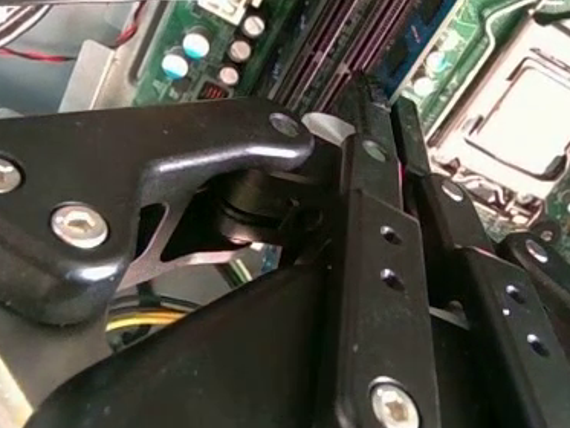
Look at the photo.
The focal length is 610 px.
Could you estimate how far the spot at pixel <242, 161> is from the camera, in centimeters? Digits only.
11
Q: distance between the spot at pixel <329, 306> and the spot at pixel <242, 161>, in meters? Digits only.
0.03
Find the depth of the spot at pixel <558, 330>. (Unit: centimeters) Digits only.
10
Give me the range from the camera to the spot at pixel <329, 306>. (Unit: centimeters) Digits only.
9
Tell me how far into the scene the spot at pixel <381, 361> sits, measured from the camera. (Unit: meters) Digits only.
0.07
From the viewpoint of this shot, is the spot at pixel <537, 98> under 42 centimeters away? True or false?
true
